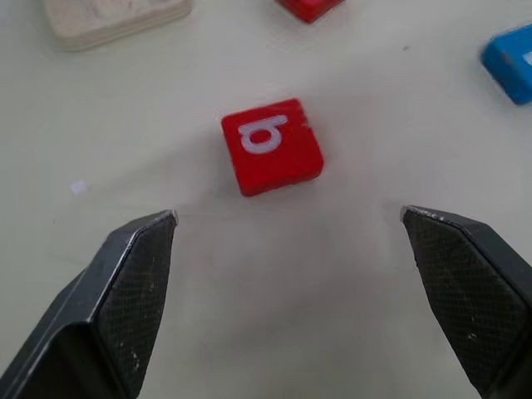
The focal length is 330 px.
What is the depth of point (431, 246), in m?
0.085
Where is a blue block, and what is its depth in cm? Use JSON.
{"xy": [512, 61], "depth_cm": 12.9}
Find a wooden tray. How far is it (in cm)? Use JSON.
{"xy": [115, 17], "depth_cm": 14.5}
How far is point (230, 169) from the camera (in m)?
0.121
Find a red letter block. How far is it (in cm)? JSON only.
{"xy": [273, 146], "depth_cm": 11.6}
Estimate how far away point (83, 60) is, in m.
0.139
